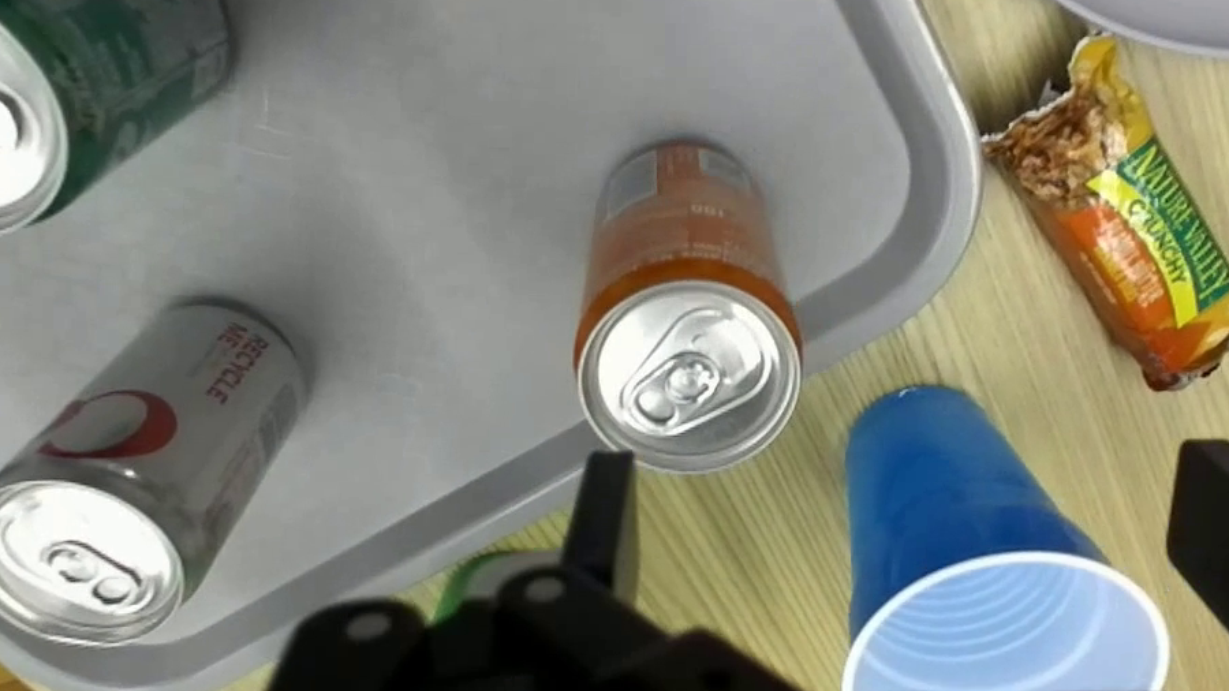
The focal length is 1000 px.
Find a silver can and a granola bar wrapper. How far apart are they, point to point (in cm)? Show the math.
Silver can: pixel (142, 466), depth ≈ 25.9 cm
Granola bar wrapper: pixel (1132, 220), depth ≈ 31.5 cm
Gap in the image plane ≈ 29.0 cm
Depth gap = 31.5 - 25.9 = 5.6 cm
Straight-line distance = sqrt(gap in the image plane^2 + depth gap^2) = sqrt(29.0^2 + 5.6^2) = 29.5 cm
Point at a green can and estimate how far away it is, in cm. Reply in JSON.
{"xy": [14, 85], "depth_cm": 19.9}
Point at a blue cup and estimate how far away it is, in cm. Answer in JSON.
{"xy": [948, 508], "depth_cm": 29.6}
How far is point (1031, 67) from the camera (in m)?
0.32
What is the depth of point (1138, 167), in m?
0.31
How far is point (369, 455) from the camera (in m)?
0.37
